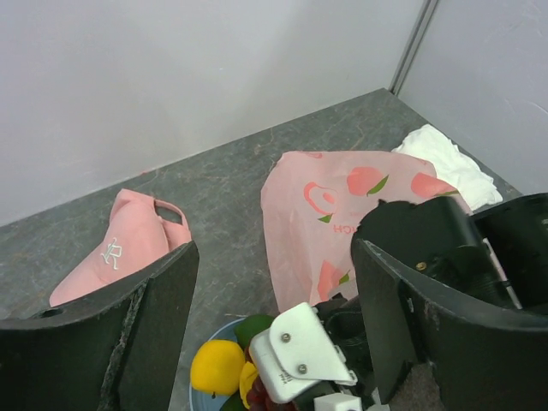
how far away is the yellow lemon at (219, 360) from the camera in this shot 45.4 cm
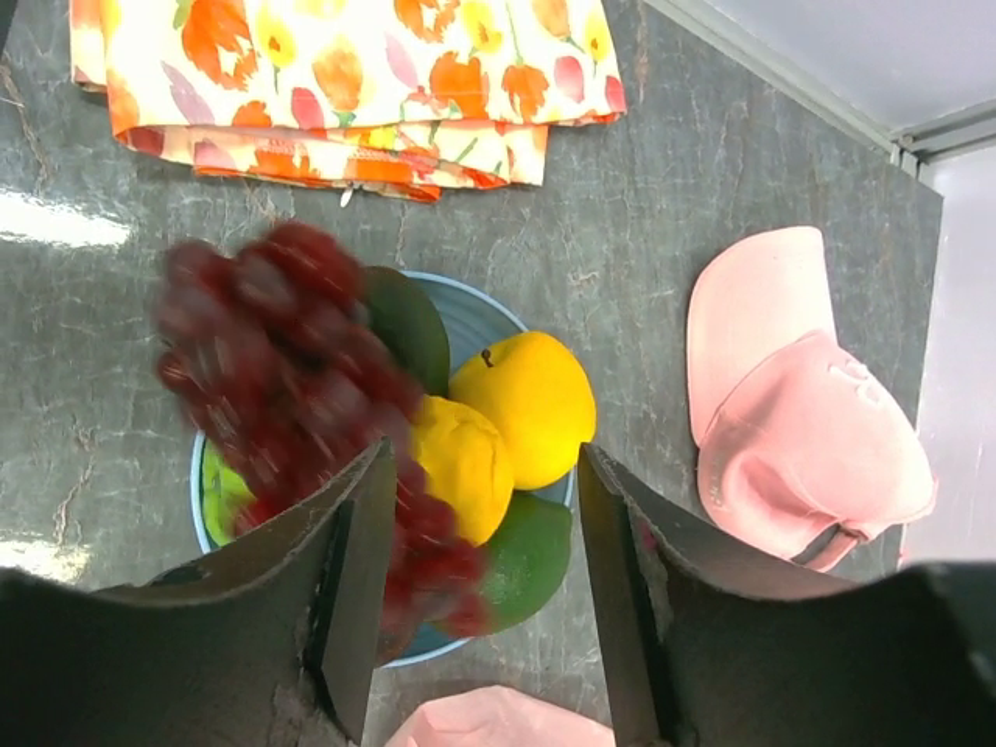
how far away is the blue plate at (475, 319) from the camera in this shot 33.2 cm
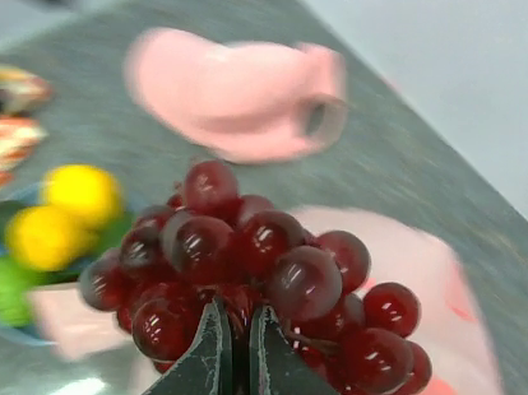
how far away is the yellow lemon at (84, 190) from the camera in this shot 52.5 cm
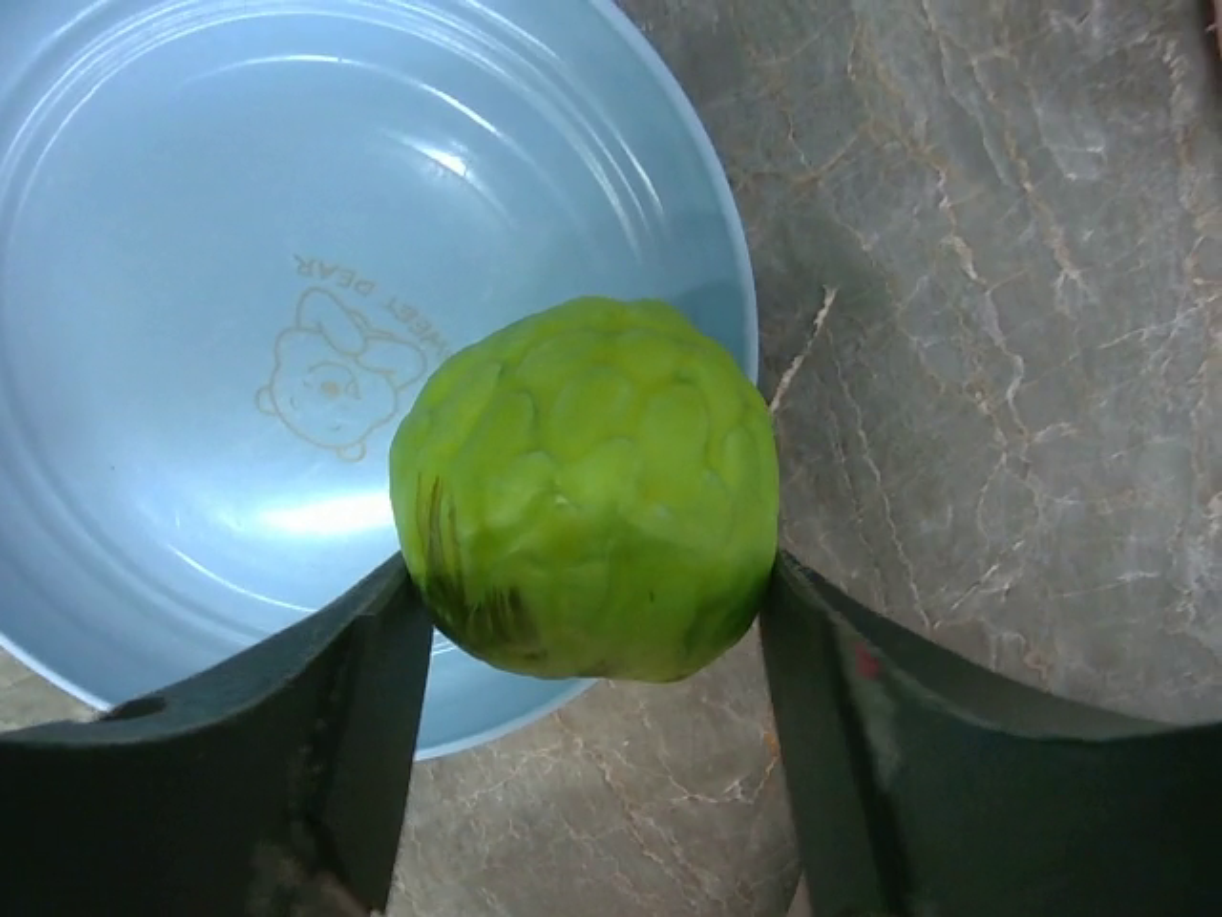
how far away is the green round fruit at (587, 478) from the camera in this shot 11.2 cm
